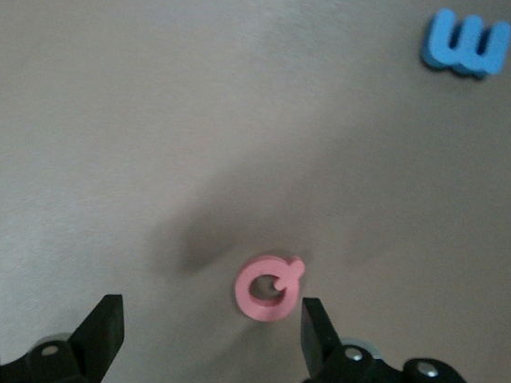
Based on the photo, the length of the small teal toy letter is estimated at 0.04 m.
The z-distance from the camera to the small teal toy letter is 0.17 m.
